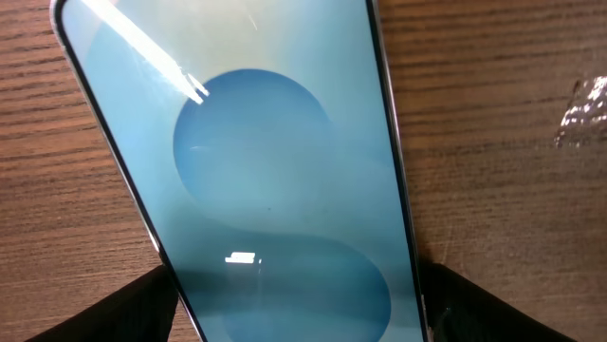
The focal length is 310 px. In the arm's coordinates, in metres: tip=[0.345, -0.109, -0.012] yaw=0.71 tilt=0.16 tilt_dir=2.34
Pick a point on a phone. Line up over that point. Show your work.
Phone: at (237, 89)
Where the gripper would land: (301, 280)
Error right in the picture ≈ -0.015 m
Error up in the picture ≈ 0.058 m
Picture right, in the arm's axes = (cos(yaw), sin(yaw)) = (cos(0.71), sin(0.71)) = (0.758, 0.652)
Picture up, in the arm's axes = (-sin(yaw), cos(yaw)) = (-0.652, 0.758)
Move = error right * picture right + error up * picture up = -0.015 * (0.758, 0.652) + 0.058 * (-0.652, 0.758) = (-0.049, 0.034) m
Goal = tip + move = (0.345, -0.109) + (-0.049, 0.034) = (0.296, -0.075) m
Distance to move = sqrt((-0.049)^2 + 0.034^2) = 0.060 m
Lined up to begin with (within 0.02 m)? 0.060 >= 0.02, so no
